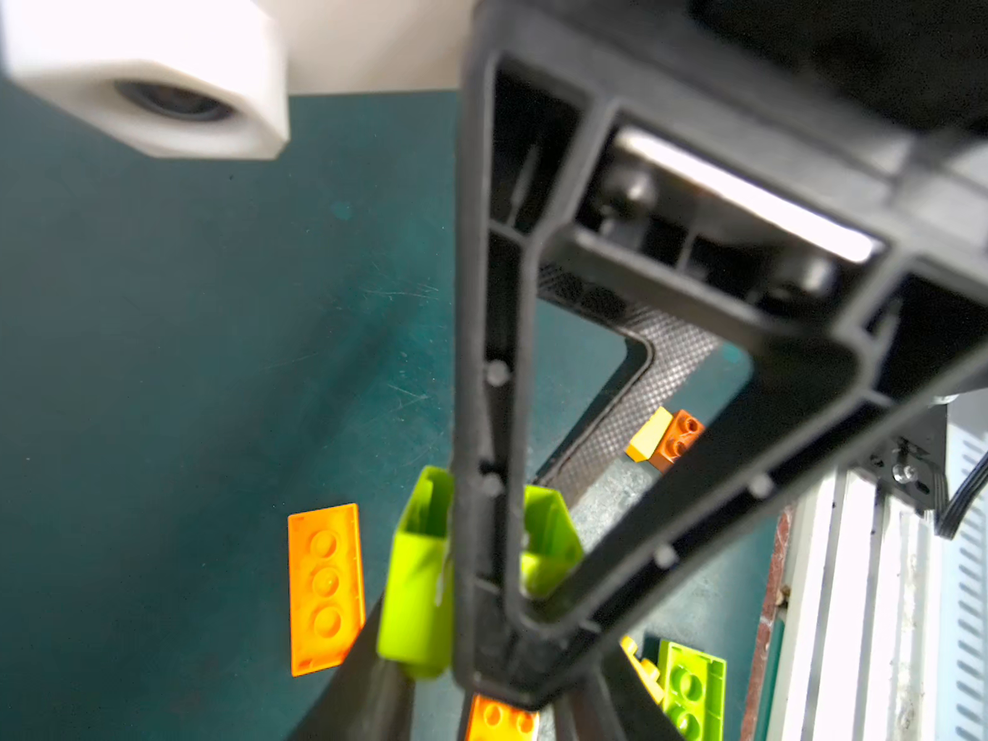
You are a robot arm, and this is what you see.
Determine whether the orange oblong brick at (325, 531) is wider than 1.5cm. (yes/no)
yes
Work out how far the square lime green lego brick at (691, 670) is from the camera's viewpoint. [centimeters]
~21.0cm
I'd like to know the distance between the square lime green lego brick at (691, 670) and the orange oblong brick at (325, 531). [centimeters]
~19.6cm
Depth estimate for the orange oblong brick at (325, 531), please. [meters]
~0.206m
